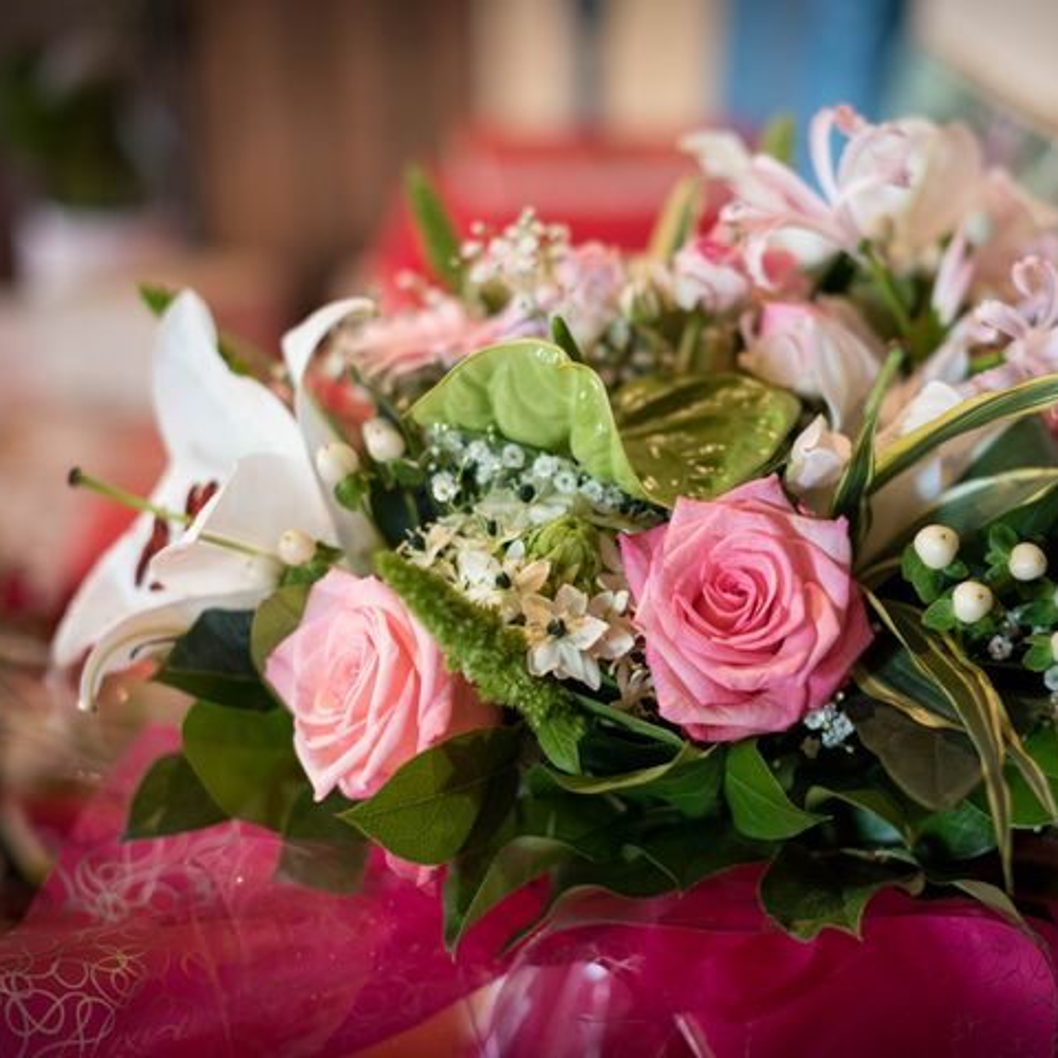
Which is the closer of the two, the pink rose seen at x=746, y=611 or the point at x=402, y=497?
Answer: the pink rose seen at x=746, y=611
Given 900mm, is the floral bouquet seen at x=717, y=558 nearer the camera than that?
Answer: yes
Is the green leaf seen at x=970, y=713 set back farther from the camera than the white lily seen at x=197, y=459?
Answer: no
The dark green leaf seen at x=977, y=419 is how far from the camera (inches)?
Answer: roughly 18.8in
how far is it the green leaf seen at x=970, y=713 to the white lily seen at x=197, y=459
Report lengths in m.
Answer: roughly 0.239m
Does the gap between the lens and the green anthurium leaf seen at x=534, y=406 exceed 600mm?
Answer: no
